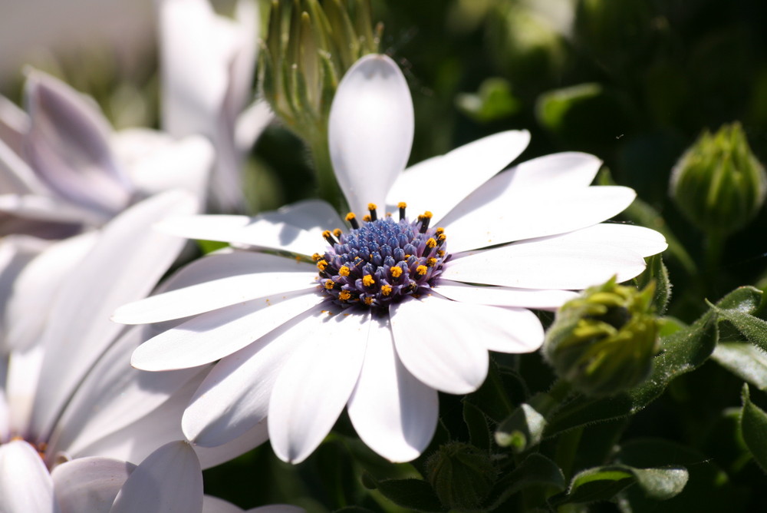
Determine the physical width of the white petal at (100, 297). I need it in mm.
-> 9 millimeters
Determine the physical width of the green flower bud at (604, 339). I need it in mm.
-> 12 millimeters
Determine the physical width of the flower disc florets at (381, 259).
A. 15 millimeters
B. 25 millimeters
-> A
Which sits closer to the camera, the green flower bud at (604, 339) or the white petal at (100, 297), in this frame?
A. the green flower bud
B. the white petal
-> A
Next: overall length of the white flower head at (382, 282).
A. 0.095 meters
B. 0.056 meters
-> B
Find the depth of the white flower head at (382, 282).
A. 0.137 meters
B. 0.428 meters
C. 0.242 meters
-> A
